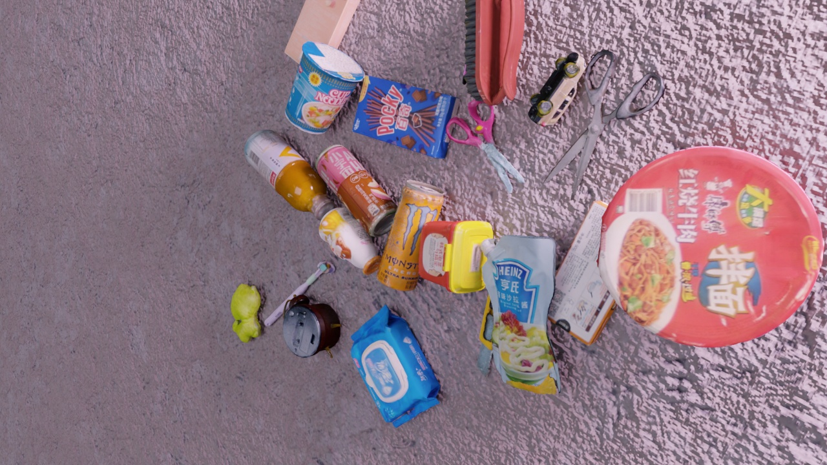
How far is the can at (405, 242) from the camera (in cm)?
81.5
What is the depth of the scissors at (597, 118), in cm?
68.4
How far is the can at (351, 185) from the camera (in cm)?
86.7
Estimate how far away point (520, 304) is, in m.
0.693
